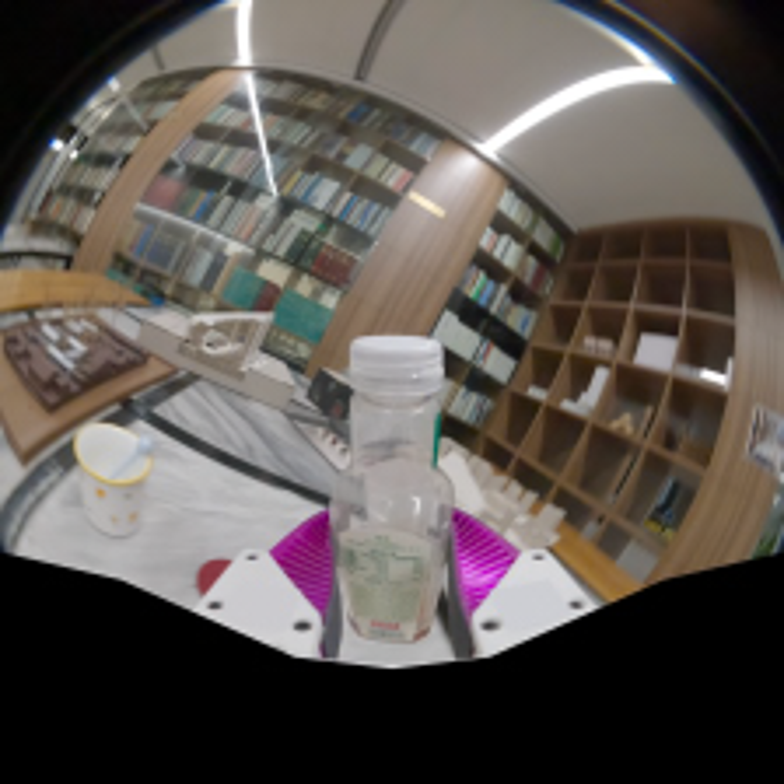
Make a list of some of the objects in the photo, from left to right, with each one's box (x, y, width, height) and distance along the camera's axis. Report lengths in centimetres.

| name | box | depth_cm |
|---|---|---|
| bookshelf | [108, 70, 333, 301] | 194.0 |
| red round object | [196, 560, 35, 35] | 23.9 |
| teal book | [220, 266, 46, 46] | 205.7 |
| teal book | [273, 290, 59, 53] | 221.1 |
| bookshelf | [430, 182, 137, 284] | 295.8 |
| wooden cubby shelf | [511, 346, 53, 50] | 274.7 |
| wooden cubby shelf | [522, 406, 62, 66] | 237.6 |
| wooden cubby shelf | [564, 427, 76, 81] | 195.4 |
| wooden cubby shelf | [588, 262, 49, 42] | 225.4 |
| wooden cubby shelf | [595, 364, 73, 77] | 185.0 |
| wooden cubby shelf | [602, 228, 42, 34] | 219.1 |

